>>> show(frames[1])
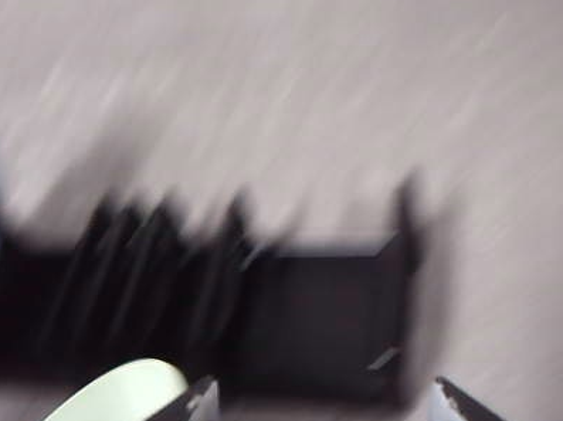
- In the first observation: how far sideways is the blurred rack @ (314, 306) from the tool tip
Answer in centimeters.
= left 0.6
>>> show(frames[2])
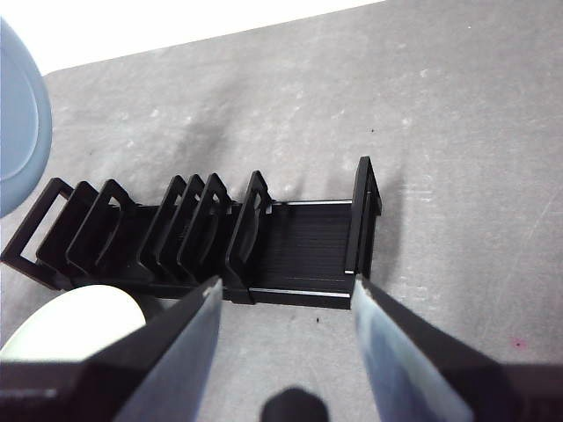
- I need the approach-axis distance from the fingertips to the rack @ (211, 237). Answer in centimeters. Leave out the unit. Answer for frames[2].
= 26.0
